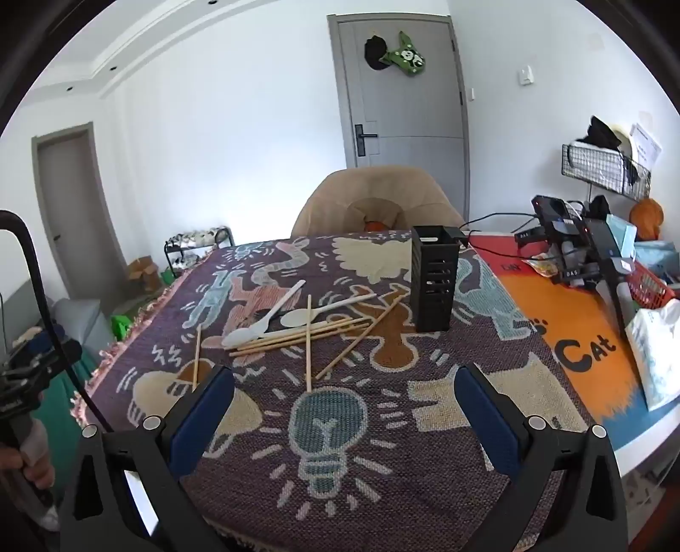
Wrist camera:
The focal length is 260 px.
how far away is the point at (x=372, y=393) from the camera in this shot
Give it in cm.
26.4cm
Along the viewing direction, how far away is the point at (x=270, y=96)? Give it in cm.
143.5cm
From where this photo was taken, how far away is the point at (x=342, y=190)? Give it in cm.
85.3cm
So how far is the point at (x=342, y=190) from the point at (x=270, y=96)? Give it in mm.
1313mm
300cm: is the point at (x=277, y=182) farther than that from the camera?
no
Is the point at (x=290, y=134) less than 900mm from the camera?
no
